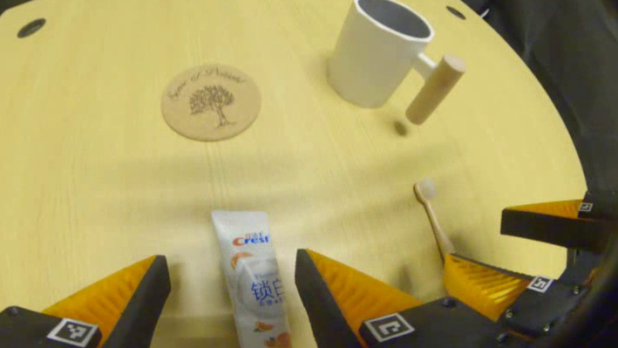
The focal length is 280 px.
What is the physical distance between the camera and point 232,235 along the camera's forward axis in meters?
0.17

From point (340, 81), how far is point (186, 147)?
6.66 inches

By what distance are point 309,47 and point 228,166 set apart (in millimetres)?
206

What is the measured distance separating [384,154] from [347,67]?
0.333 ft

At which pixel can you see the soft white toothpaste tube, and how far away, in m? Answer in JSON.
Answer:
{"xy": [257, 296], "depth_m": 0.155}

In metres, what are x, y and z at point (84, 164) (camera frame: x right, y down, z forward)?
(-0.187, -0.004, 0.180)

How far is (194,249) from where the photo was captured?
0.18 m

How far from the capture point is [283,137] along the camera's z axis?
0.803 ft

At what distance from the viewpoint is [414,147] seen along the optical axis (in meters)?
0.28

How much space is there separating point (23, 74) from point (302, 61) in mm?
364

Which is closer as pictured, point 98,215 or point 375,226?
point 98,215

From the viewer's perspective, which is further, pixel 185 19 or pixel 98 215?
pixel 185 19

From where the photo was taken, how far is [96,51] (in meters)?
0.23

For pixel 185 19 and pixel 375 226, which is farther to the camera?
pixel 185 19

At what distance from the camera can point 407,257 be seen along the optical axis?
23.0cm

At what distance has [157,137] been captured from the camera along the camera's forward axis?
211 millimetres

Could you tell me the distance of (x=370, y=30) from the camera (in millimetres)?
204

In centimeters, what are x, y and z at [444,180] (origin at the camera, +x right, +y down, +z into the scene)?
(14.8, 1.2, 27.6)
